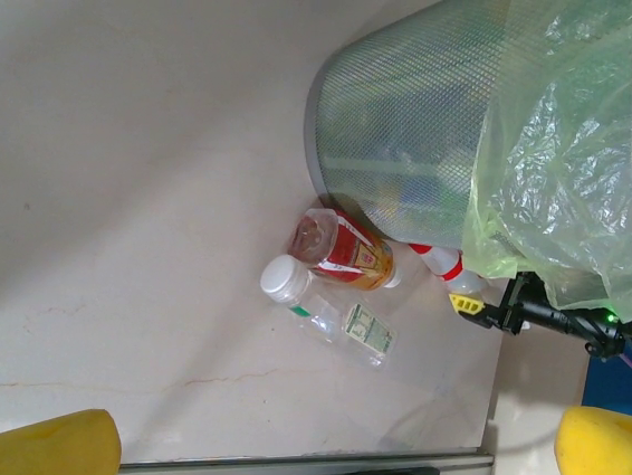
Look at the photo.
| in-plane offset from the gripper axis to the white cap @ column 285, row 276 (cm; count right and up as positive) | (-4, -10) |
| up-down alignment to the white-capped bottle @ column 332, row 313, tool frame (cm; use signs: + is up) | -14 |
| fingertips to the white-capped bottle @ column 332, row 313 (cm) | 31 |
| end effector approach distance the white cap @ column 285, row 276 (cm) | 26 |
